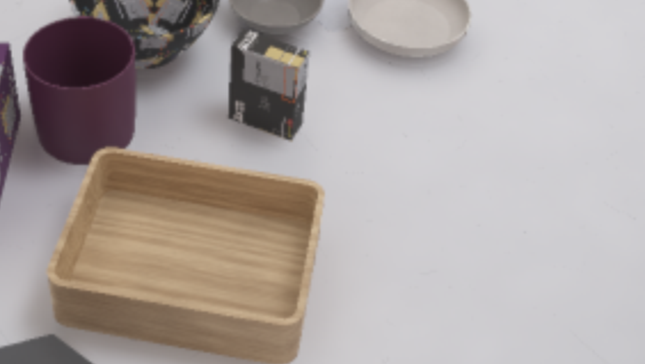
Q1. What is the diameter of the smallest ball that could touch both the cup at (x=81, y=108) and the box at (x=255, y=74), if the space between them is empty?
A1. 9 cm.

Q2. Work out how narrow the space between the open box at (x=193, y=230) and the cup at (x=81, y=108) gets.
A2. 3 cm.

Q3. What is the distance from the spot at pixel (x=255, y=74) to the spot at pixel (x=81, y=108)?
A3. 16 cm.

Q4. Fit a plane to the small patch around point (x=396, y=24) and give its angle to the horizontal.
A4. 0°.

